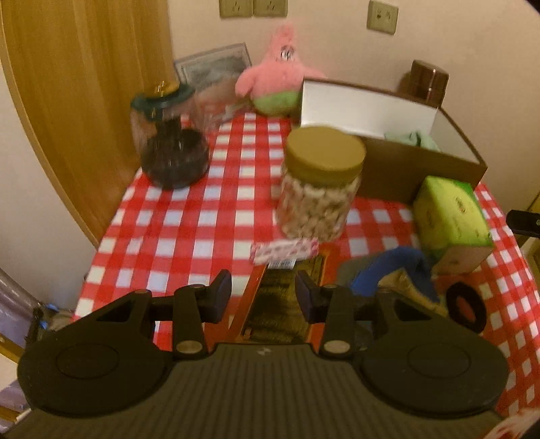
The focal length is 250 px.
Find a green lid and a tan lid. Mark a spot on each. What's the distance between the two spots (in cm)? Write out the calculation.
Green lid: at (164, 95), depth ~ 30.8 cm
Tan lid: at (321, 156), depth ~ 25.9 cm
Offset across the image ~ 22.7 cm
Depth offset = 30.8 - 25.9 = 4.9 cm
Distance = sqrt(offset across the image**2 + depth offset**2) = sqrt(22.7**2 + 4.9**2) = 23.2 cm
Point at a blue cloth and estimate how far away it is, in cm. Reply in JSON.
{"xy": [407, 258], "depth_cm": 28.1}
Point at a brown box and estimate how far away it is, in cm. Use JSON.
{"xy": [394, 173], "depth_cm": 35.3}
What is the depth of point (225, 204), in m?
0.398
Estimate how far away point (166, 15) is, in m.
0.457
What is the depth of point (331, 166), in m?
0.249
